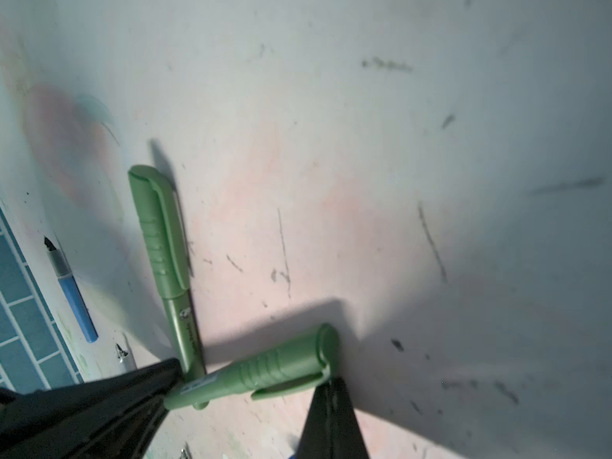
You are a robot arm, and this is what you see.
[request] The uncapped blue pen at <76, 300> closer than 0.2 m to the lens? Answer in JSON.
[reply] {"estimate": false}
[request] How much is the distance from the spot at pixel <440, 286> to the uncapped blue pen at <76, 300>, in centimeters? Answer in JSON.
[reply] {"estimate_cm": 39.1}
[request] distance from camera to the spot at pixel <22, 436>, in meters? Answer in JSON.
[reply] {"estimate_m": 0.126}
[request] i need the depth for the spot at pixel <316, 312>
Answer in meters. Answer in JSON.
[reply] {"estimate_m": 0.089}
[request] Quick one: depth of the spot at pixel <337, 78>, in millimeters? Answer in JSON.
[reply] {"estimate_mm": 63}
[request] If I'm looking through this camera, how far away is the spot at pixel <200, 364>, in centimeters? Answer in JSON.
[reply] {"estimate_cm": 15.3}
